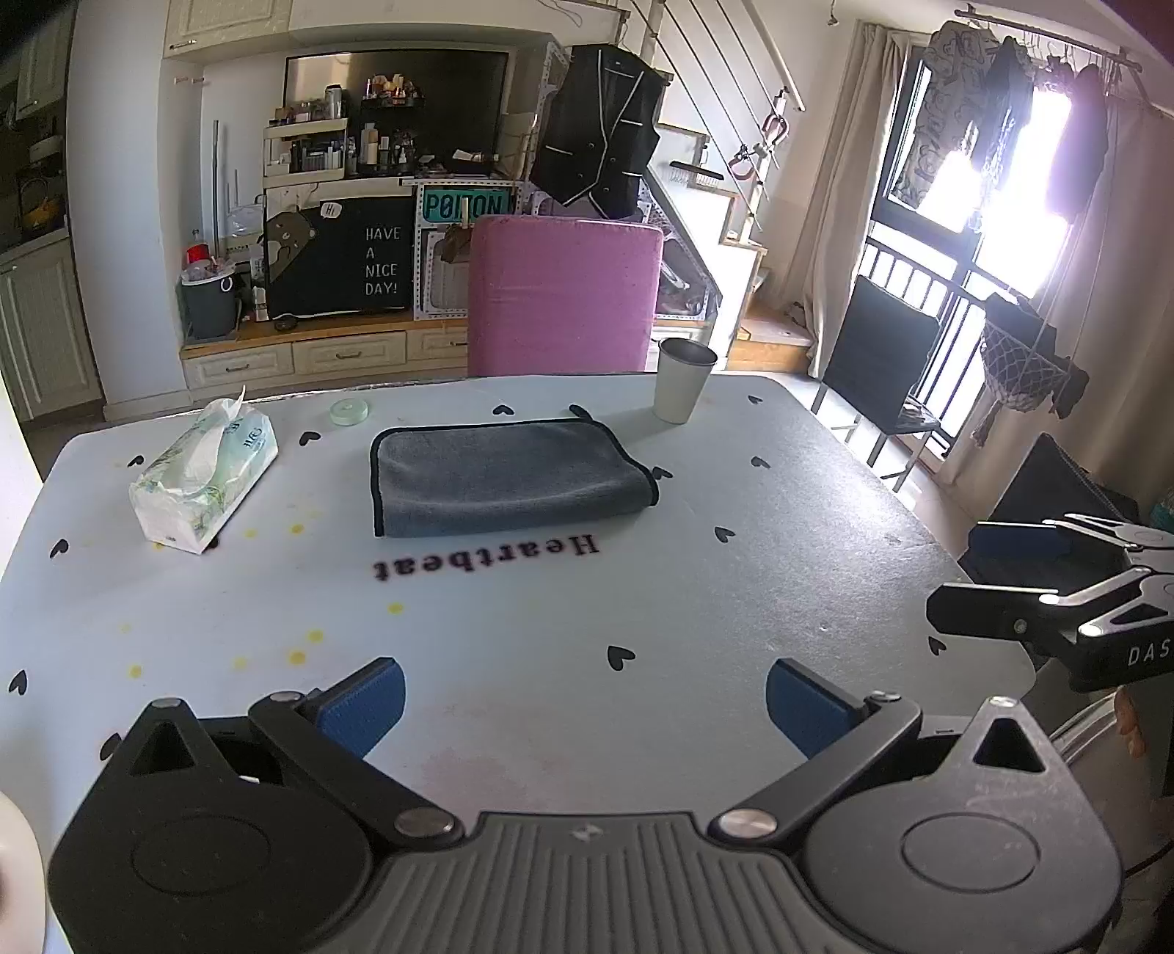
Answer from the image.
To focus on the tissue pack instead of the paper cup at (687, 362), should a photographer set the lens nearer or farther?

Nearer.

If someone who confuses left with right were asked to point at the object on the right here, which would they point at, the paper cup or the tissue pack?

The tissue pack.

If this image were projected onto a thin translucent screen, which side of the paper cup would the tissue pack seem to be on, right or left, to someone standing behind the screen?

Right.

